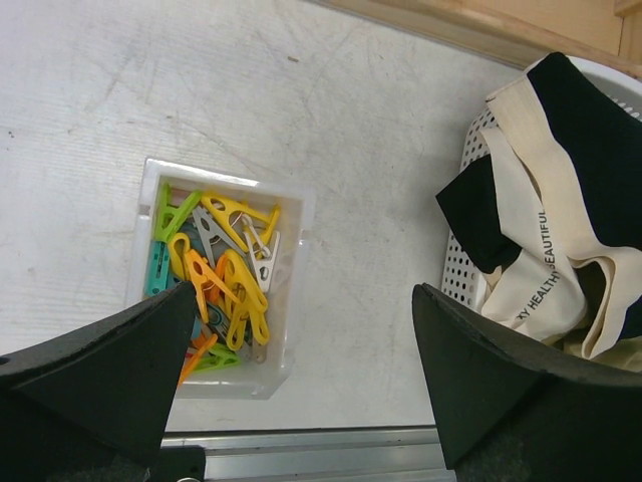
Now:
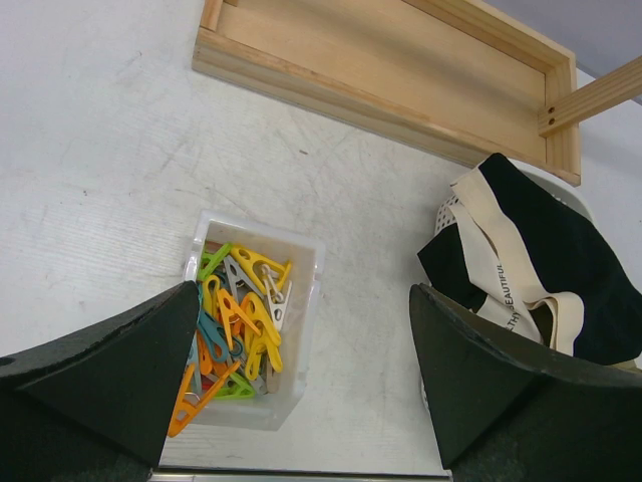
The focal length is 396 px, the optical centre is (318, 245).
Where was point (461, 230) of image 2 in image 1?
[496, 164]
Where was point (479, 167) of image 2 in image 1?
[528, 73]
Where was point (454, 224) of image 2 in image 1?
[487, 156]
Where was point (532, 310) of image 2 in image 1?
[578, 269]
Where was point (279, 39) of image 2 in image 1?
out of view
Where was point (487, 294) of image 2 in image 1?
[521, 249]
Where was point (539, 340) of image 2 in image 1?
[581, 307]
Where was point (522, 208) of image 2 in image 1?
[581, 132]
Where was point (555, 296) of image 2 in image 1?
[611, 255]
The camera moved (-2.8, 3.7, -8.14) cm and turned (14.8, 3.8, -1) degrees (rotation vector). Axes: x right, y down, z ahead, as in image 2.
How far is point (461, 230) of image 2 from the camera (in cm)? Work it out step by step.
In image 1: (496, 164)
Lens distortion: small
Corrected for the turn = (496, 164) rotated by (-14.8, -3.8, 1) degrees = (463, 271)
Parallax in y = 271 - 230 = 41 px
Pixels from centre = 271 - 245 = 26 px
Depth = (focal length × move down - pixels from centre × move ahead) / parallax = (396 × 3.7 - 26 × (-8.14)) / 41 = (1465.2 - (-211.64)) / 41 = 1676.84 / 41 = 40.9 cm
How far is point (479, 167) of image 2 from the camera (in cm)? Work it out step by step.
In image 1: (528, 73)
Lens distortion: small
Corrected for the turn = (528, 73) rotated by (-14.8, -3.8, 1) degrees = (484, 191)
Parallax in y = 191 - 167 = 24 px
Pixels from centre = 191 - 245 = -54 px
Depth = (focal length × move down - pixels from centre × move ahead) / parallax = (396 × 3.7 - (-54) × (-8.14)) / 24 = (1465.2 - 439.56) / 24 = 1025.64 / 24 = 42.7 cm
